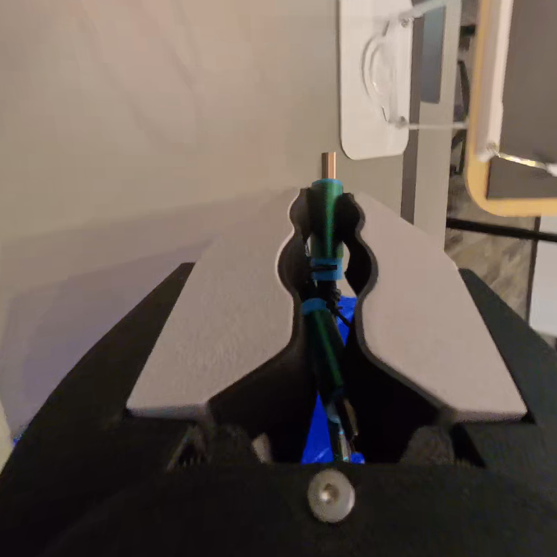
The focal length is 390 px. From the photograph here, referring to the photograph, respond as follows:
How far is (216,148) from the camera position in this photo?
0.352 m

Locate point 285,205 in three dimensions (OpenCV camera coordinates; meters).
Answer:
(0.003, -0.023, 0.114)

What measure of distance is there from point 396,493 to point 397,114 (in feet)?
1.874

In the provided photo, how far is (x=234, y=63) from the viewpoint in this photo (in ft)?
1.118

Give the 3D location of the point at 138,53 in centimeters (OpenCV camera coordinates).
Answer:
(-10.3, -17.0, 28.7)

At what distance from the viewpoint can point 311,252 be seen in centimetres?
12.4

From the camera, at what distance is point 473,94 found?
362 millimetres

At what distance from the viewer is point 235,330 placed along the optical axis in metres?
0.080

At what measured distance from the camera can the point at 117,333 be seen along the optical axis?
82mm

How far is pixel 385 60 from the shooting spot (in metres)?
0.471

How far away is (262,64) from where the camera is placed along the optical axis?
360mm

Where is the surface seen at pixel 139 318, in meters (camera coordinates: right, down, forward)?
(-0.027, 0.007, 0.084)

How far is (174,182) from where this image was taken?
1.098 ft
